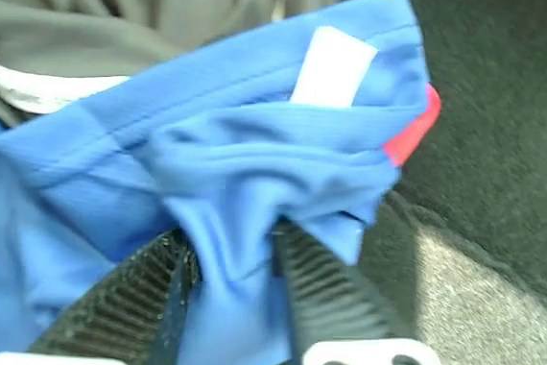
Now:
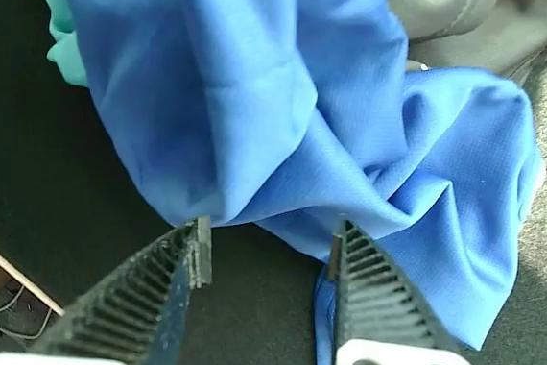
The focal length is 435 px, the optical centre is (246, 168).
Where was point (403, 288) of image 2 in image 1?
on the gripper
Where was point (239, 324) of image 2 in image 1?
out of view
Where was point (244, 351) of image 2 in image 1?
out of view
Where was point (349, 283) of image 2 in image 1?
on the gripper
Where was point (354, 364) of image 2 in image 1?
on the gripper
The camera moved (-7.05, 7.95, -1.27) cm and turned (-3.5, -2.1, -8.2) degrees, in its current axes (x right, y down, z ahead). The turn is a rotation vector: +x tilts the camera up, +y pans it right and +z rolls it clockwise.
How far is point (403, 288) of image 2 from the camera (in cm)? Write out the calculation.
Match in image 1: it moves with the camera, so can't triangulate
Estimated depth ~ 9.8 cm
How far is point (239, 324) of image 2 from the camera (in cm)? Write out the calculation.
Match in image 1: out of view, so can't triangulate
Estimated depth ~ 24.7 cm
